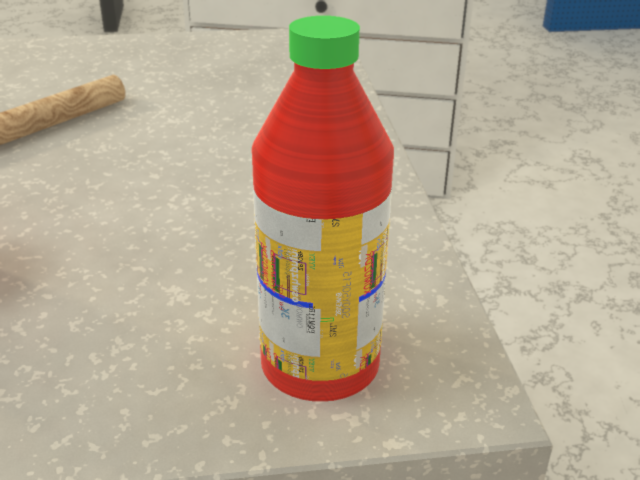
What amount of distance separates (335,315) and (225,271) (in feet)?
0.474

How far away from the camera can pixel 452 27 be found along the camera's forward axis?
5.627 ft

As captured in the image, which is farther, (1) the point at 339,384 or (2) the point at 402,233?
(2) the point at 402,233

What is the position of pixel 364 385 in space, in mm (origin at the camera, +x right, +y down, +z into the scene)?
(24, 77, 412)

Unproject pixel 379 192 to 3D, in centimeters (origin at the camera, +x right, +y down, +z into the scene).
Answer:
(2.7, -2.1, 35.0)

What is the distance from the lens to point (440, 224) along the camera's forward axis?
0.550 m

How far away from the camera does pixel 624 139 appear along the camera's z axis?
7.414 feet

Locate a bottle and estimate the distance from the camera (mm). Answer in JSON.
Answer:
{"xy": [322, 220], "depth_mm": 343}

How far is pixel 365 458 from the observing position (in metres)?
0.374

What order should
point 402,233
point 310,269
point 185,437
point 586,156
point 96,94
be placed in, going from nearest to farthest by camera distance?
1. point 310,269
2. point 185,437
3. point 402,233
4. point 96,94
5. point 586,156

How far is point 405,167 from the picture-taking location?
2.036 feet

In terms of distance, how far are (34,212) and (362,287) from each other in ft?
0.969

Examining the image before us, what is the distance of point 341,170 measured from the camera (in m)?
0.333

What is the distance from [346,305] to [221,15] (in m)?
1.536

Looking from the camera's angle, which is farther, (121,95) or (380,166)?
(121,95)

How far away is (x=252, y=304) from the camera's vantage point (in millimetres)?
472

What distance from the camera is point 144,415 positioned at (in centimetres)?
39.6

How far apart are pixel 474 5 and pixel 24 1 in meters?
1.923
